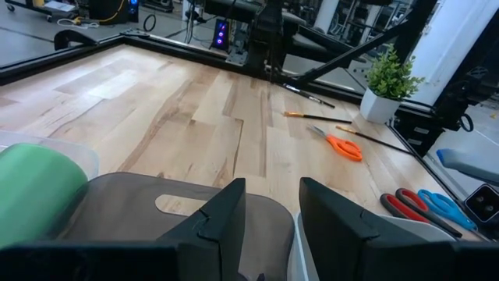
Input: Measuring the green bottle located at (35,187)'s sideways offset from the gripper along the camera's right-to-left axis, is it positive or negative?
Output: positive
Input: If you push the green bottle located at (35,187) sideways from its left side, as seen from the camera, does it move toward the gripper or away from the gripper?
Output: toward the gripper
